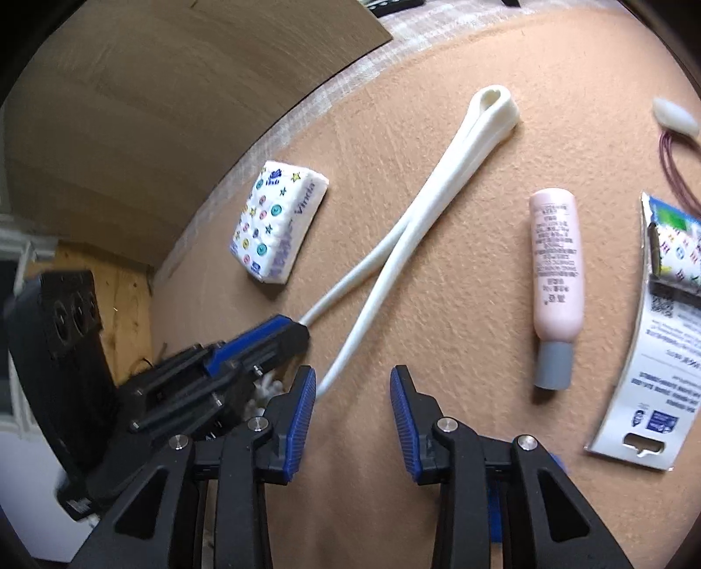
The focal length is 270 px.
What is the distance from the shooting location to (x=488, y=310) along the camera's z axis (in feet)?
0.338

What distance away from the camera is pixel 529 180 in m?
0.092

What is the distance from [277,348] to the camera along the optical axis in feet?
0.455

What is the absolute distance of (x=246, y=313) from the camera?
21.5 centimetres

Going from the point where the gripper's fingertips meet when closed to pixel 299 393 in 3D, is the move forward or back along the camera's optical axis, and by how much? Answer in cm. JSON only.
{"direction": "back", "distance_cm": 3.3}

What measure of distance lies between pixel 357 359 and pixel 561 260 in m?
0.109

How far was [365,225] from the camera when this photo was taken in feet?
0.477

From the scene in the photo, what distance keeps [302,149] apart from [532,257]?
0.183m

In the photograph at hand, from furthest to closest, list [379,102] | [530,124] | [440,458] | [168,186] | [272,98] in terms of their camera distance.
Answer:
[168,186]
[272,98]
[379,102]
[530,124]
[440,458]

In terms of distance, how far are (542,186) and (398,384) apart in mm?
107

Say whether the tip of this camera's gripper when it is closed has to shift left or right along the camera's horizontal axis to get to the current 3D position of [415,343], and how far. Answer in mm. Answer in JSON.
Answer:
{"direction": "right", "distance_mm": 29}

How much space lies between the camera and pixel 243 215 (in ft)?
0.577

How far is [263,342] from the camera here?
5.32 inches

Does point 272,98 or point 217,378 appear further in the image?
point 272,98

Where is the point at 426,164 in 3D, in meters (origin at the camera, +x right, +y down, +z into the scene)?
(0.039, -0.072, 0.124)

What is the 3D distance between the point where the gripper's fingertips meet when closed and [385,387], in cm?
1.7

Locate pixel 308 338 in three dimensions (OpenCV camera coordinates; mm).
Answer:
(-26, 21, 160)

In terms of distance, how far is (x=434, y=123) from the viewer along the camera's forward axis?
0.121m

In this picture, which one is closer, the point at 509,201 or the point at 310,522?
the point at 509,201

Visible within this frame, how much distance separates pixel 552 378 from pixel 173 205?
440 millimetres

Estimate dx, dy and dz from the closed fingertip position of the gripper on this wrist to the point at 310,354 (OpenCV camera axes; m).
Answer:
(-0.026, -0.004, 0.035)

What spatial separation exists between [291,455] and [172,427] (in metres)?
0.057

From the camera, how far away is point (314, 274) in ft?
0.548

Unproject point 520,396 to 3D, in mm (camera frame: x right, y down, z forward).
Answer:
(70, 39, 91)

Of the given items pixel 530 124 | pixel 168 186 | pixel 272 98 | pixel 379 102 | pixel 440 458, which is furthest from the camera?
pixel 168 186

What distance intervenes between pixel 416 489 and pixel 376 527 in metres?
0.047
